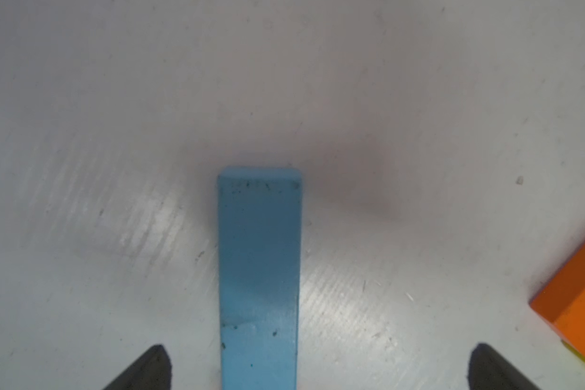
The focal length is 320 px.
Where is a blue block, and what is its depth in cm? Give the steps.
Position in the image: (260, 194)
Edge pixels: (220, 289), (299, 289)
Size in pixels = 299 − 220 = 79 px
Actual size ≈ 2.9 cm
Depth = focal length × actual size ÷ size in pixels = 320 × 2.9 ÷ 79 = 11.7 cm
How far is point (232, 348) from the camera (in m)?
0.120
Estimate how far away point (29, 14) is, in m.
0.102
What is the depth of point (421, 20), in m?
0.115
